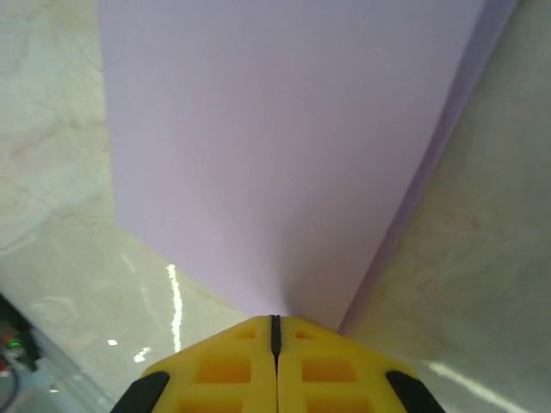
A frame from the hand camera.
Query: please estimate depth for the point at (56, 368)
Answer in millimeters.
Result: Somewhere near 297 millimeters.
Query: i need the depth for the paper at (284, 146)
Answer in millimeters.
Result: 78 millimeters, roughly.
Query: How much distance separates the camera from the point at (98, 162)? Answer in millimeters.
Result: Its depth is about 125 millimeters.
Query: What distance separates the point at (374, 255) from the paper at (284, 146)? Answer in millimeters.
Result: Around 32 millimeters.
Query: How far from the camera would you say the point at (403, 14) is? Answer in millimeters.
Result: Depth: 55 millimeters.
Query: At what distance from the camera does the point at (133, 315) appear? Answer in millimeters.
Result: 162 millimeters, roughly.
